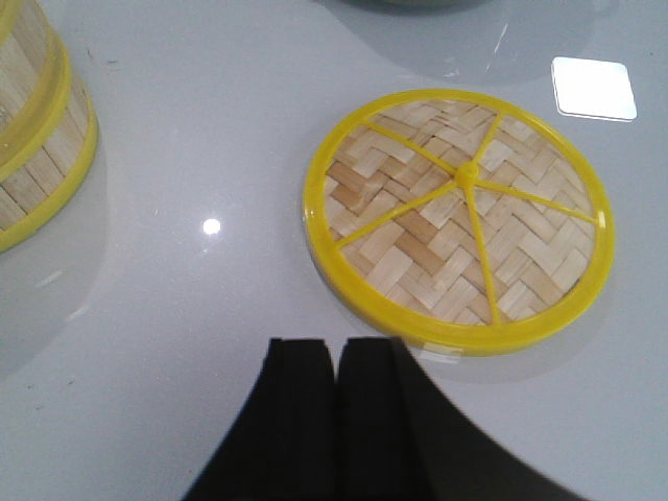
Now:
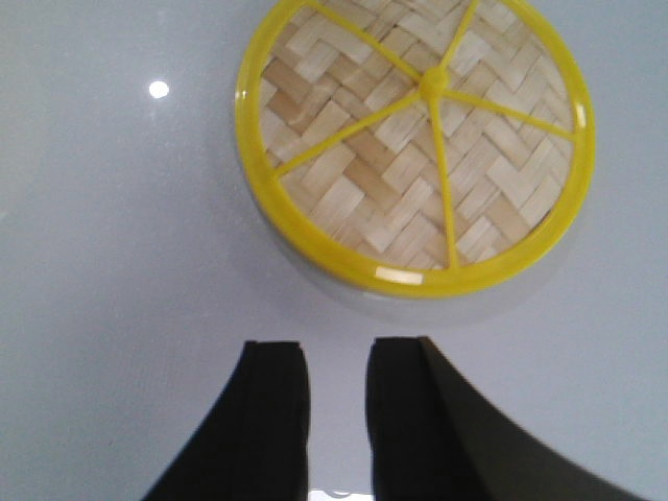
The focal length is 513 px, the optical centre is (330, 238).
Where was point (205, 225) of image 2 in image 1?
[276, 291]
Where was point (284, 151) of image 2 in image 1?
[344, 228]
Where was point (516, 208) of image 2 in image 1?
[548, 275]
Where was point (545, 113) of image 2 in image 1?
[566, 200]
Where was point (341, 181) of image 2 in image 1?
[393, 250]
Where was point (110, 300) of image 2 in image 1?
[194, 350]
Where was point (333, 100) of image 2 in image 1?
[384, 189]
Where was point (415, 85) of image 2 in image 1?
[452, 177]
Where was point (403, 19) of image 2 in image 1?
[439, 132]
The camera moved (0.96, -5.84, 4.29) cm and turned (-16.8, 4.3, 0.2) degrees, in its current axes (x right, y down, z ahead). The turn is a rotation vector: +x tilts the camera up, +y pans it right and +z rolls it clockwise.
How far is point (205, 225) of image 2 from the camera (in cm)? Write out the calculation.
In image 1: (276, 291)
Lens distortion: small
Without the rotation = (276, 291) rotated by (16.8, -4.3, -0.2) degrees = (235, 139)
Shift in y = 139 - 225 = -86 px
Pixels from centre = 139 - 238 = -99 px
Depth = (focal length · move down - pixels from centre · move ahead) / shift = (513 · (-5.84) - (-99) · 4.29) / (-86) = (-2995.92 - (-424.71)) / (-86) = -2571.21 / (-86) = 29.9 cm
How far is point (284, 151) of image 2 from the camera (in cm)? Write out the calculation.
In image 1: (344, 228)
Lens distortion: small
Without the rotation = (344, 228) rotated by (16.8, -4.3, -0.2) degrees = (305, 72)
Shift in y = 72 - 151 = -79 px
Pixels from centre = 72 - 238 = -166 px
Depth = (focal length · move down - pixels from centre · move ahead) / shift = (513 · (-5.84) - (-166) · 4.29) / (-79) = (-2995.92 - (-712.14)) / (-79) = -2283.78 / (-79) = 28.9 cm
